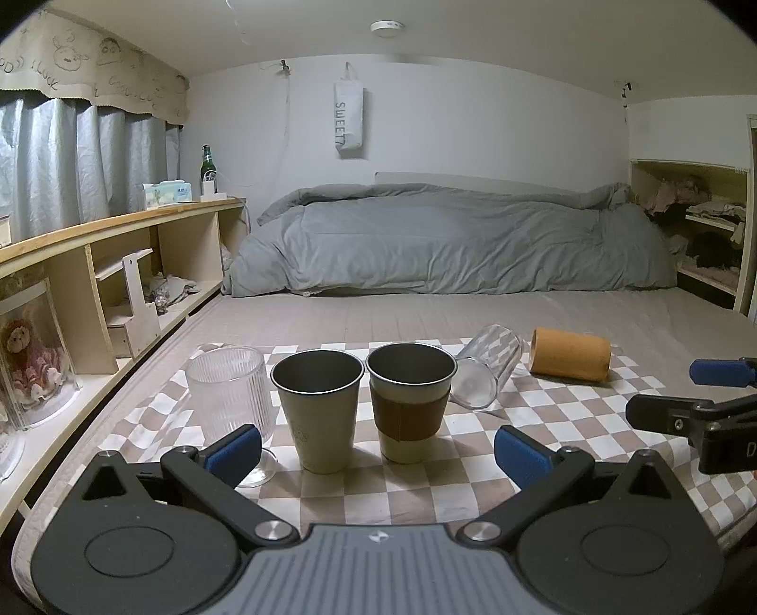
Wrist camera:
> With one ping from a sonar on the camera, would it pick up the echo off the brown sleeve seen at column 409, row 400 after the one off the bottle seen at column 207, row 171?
No.
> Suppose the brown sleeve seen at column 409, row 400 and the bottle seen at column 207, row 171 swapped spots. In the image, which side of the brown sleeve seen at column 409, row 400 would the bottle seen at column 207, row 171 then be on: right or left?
Right.
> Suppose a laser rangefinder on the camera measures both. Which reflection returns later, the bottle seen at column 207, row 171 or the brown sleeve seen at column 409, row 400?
The bottle.
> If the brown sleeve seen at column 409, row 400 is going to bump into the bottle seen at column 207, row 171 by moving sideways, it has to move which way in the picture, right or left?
Left.
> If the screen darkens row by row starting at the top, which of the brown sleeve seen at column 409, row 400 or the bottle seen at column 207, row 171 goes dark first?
The bottle.
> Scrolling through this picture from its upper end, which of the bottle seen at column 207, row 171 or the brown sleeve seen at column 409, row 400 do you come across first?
The bottle.
